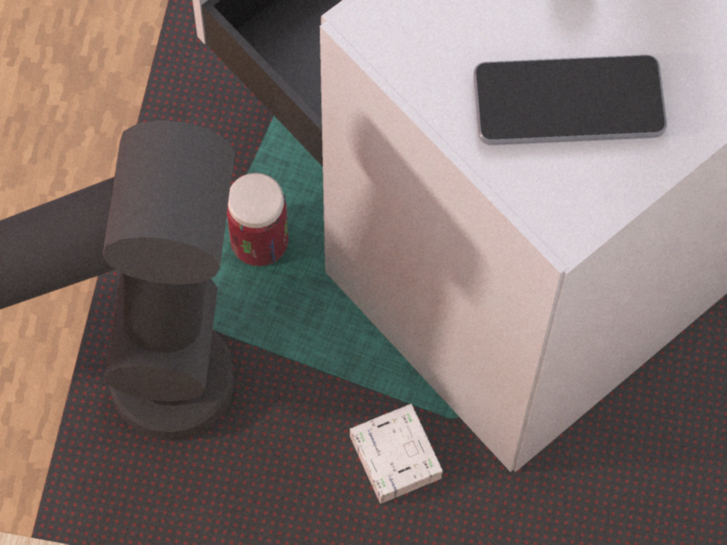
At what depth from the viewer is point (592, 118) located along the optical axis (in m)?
1.711

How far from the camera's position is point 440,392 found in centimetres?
218.9

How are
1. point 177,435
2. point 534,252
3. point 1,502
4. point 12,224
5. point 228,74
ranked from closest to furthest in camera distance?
1. point 534,252
2. point 12,224
3. point 177,435
4. point 228,74
5. point 1,502

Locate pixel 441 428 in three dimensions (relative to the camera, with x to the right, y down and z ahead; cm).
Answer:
(8.4, 16.8, 218.5)

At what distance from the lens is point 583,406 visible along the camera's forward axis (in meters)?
2.155

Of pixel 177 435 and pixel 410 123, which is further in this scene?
pixel 177 435

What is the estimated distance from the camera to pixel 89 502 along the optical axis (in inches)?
84.66

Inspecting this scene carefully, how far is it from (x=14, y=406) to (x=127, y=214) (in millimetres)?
1184

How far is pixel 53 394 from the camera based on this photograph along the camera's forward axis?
2.853 metres

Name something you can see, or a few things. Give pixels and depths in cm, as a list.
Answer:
- jar (258, 219): 215.0 cm

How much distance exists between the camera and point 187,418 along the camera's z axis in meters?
2.151

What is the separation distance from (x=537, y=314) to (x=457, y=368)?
1.030 feet

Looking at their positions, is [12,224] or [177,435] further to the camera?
[177,435]

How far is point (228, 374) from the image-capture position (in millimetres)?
2170

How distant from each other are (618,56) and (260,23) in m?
0.507

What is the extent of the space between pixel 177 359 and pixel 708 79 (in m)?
0.604

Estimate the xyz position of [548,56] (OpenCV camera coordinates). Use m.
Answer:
(0.158, -0.185, 1.743)

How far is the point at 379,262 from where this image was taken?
6.762ft
